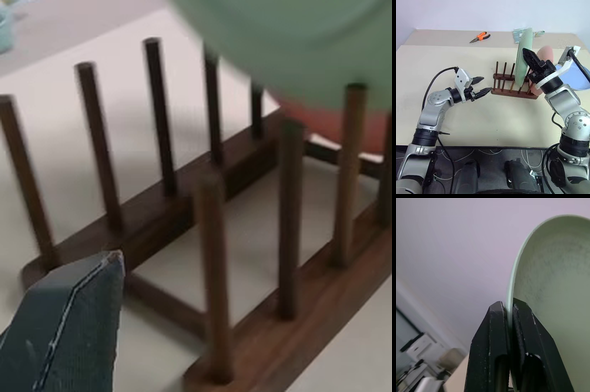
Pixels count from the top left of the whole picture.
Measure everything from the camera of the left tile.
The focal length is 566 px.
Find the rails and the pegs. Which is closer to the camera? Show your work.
Rails: at (325, 305), depth ≈ 21.5 cm
Pegs: at (96, 147), depth ≈ 24.5 cm
Compare the depths: 21.5 < 24.5
Closer to the camera: rails
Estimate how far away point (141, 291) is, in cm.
23.9
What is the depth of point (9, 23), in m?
0.559
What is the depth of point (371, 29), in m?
0.183
